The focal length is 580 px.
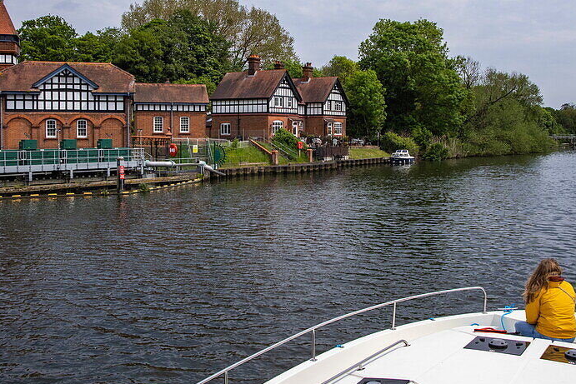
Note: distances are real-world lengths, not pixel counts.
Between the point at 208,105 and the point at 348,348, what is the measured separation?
2488 inches

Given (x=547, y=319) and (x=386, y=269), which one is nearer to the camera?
(x=547, y=319)

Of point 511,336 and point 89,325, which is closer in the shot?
point 511,336

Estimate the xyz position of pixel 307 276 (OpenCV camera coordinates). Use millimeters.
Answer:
(576, 2455, 17355)

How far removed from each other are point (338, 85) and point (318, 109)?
458 centimetres

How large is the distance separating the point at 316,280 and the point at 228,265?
319 centimetres

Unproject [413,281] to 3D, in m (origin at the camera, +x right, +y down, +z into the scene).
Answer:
(3.59, 2.56, 16.80)

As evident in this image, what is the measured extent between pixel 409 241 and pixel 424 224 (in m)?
4.10

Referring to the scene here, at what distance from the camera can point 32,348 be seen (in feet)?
40.5

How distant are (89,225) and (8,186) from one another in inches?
468

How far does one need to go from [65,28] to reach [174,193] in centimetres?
4198

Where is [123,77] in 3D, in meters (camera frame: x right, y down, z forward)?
(-14.73, -10.38, 52.47)

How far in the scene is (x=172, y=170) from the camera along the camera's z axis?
43.9 metres

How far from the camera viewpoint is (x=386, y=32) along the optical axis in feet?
251

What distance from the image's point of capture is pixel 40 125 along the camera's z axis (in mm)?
49560

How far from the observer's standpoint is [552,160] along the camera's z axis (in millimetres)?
74412

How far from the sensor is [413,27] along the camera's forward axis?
76920mm

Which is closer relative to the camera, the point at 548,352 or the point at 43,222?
the point at 548,352

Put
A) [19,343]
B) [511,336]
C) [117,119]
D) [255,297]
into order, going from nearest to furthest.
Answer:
[511,336] → [19,343] → [255,297] → [117,119]

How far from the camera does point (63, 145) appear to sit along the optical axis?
4306cm

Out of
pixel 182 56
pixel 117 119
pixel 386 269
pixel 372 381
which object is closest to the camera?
pixel 372 381

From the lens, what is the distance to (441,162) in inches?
2746

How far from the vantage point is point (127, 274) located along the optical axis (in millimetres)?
17587
